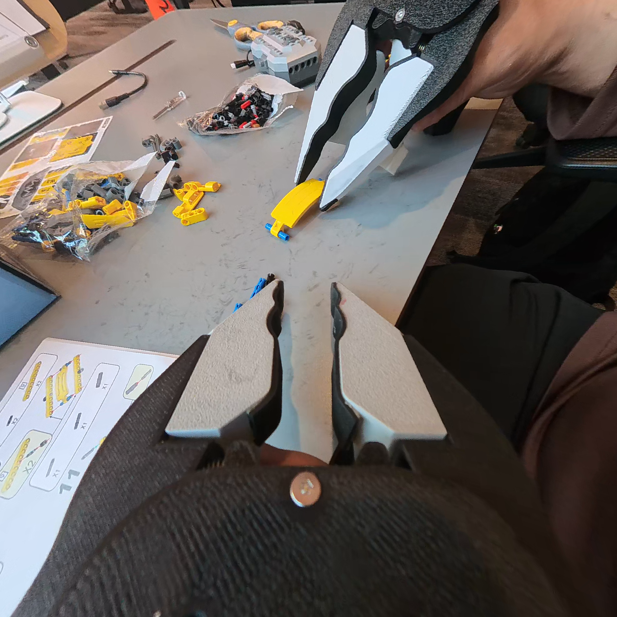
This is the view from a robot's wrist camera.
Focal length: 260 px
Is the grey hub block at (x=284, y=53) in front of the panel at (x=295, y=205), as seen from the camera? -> No
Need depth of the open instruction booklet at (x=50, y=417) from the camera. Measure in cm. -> Roughly 16.4 cm from the viewpoint.
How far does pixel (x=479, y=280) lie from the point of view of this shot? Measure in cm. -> Depth: 25.7 cm.
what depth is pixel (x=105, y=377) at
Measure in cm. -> Around 17.2 cm.
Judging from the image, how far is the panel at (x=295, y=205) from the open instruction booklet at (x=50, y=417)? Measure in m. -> I get 0.218 m.
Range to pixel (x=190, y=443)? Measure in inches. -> Around 2.4 in.
